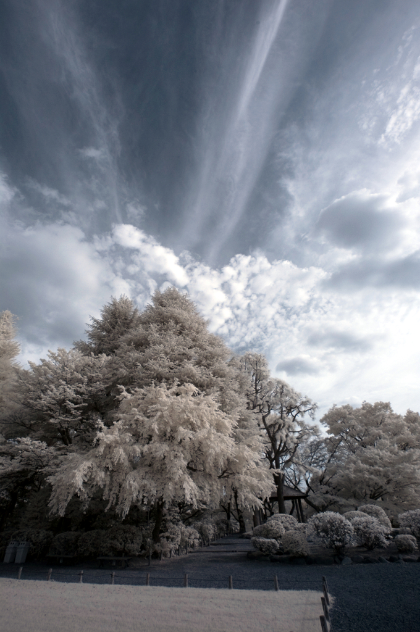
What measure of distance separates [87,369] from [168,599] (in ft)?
32.1

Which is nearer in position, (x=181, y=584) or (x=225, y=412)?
(x=181, y=584)

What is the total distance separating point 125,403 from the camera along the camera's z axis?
507 inches

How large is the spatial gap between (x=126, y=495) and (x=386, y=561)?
982cm

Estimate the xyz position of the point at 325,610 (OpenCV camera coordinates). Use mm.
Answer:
(2266, 5790, 5926)

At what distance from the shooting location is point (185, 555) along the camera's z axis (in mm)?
14891

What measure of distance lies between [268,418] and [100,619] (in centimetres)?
2076

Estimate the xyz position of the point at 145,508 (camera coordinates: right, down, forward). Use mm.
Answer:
(-2839, 8490, 13250)

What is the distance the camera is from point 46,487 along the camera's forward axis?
16109 mm

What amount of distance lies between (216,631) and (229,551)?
10.7 m

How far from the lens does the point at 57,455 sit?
14000 millimetres

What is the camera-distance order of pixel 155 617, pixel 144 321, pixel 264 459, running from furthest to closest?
pixel 264 459 > pixel 144 321 > pixel 155 617

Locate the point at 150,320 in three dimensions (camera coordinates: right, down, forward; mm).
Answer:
(-3614, 281, 18266)

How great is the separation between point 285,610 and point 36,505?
14950mm

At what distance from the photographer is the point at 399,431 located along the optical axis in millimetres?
23250

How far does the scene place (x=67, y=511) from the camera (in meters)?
14.9

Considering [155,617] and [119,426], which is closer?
[155,617]

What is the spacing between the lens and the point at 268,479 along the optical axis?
47.0ft

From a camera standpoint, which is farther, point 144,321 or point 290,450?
point 290,450

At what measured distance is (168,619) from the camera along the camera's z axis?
22.1 ft

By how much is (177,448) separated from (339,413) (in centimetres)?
1944

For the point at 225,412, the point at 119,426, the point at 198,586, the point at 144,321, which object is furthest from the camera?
the point at 144,321

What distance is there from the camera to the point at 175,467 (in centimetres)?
1112
